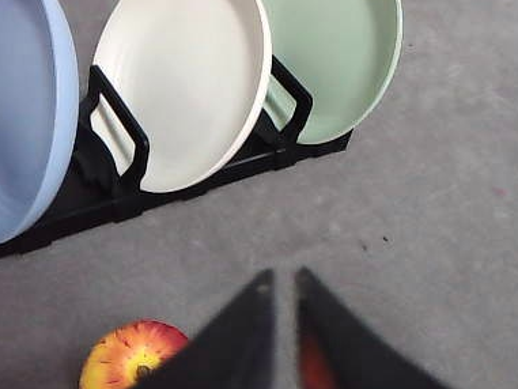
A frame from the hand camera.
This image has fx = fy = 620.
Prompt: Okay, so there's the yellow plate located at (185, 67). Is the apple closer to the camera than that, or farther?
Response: closer

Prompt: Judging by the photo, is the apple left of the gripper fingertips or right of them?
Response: left

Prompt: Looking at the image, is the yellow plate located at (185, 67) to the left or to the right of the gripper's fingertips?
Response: left

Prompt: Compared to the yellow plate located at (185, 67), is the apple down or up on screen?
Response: down

